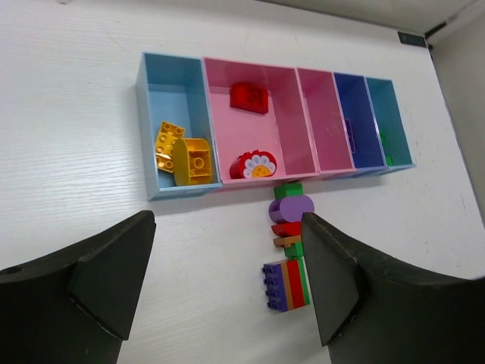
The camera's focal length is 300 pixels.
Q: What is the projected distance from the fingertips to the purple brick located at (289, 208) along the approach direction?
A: 17cm
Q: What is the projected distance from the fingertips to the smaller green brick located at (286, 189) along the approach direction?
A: 19cm
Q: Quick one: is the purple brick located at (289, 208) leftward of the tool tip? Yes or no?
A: No
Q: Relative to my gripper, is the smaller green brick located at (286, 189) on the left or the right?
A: Right
